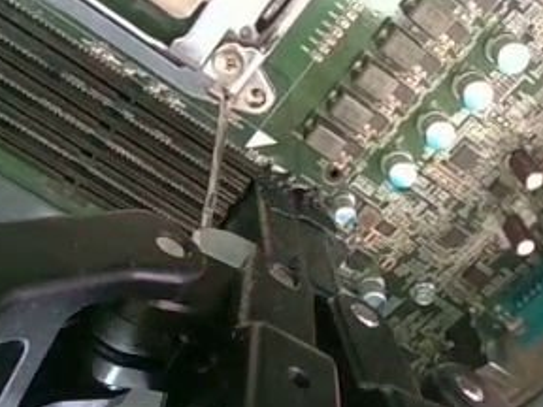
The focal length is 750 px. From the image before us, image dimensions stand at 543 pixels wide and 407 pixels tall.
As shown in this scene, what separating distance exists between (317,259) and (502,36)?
9.5cm

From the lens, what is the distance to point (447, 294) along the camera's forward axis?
24.1 centimetres

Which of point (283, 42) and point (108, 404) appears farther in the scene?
point (283, 42)

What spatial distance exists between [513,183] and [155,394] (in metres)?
0.14

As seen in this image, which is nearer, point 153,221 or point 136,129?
point 153,221

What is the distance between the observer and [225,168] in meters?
0.21

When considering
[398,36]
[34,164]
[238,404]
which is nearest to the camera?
[238,404]

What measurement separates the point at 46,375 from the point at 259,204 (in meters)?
0.06

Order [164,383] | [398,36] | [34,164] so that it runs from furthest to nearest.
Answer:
[34,164] > [398,36] > [164,383]

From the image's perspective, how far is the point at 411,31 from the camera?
0.649ft

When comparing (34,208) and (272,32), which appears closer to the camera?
(272,32)

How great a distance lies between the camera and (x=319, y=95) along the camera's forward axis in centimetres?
20.7

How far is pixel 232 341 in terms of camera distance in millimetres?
100

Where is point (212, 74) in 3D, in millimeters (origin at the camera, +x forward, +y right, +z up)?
(198, -16, 33)

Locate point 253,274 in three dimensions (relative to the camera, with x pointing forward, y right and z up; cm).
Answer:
(11.8, -0.3, -1.1)

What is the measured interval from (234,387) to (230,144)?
0.426 feet

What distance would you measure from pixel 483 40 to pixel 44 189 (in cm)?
12.8

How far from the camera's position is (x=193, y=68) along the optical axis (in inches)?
7.81

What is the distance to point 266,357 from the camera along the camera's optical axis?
0.09m

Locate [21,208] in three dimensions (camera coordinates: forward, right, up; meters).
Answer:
(0.214, -0.073, -0.001)

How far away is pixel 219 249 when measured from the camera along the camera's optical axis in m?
0.13

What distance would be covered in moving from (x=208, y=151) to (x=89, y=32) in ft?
0.15

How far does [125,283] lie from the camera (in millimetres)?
99
